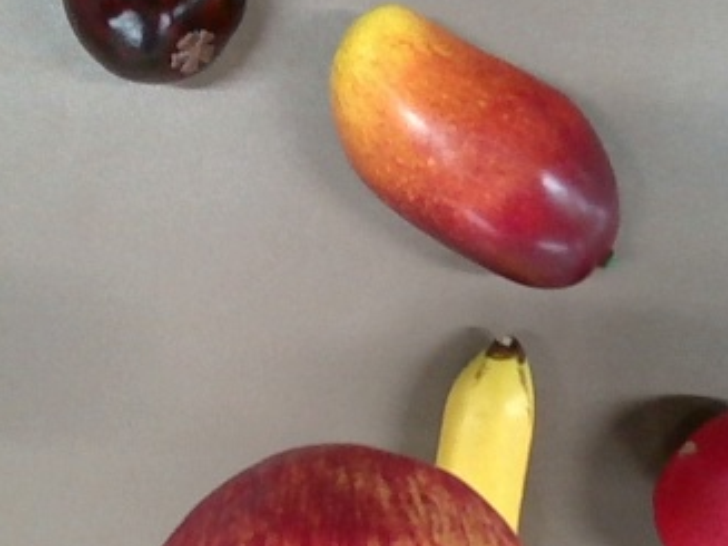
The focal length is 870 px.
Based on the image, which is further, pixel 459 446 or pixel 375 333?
pixel 375 333

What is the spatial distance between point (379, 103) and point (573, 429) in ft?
0.549

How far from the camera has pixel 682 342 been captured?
36.0 centimetres

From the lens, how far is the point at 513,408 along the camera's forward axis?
1.084 feet

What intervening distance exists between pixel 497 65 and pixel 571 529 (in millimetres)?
206

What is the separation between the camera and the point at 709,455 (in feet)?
1.058

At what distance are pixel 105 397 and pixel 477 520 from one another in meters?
0.263

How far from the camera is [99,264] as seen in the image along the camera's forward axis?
356mm

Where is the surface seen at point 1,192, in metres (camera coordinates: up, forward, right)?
(0.031, 0.351, -0.144)

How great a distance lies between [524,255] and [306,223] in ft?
0.310

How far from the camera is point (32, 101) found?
0.344 m

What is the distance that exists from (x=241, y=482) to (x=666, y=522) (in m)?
0.241

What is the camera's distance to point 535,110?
29.4 centimetres

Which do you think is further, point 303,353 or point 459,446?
point 303,353

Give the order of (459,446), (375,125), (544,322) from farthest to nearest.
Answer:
1. (544,322)
2. (459,446)
3. (375,125)

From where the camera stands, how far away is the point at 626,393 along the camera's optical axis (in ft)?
1.195

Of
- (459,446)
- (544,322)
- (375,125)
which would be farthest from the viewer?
(544,322)

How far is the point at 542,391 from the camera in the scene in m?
0.365

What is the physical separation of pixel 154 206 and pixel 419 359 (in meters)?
0.125

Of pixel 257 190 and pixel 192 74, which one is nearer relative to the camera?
pixel 192 74

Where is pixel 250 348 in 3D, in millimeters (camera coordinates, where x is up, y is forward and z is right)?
(-32, 363, -47)

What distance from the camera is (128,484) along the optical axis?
0.376 m

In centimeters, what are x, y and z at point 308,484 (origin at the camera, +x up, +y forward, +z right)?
(-3.5, 13.9, -0.9)
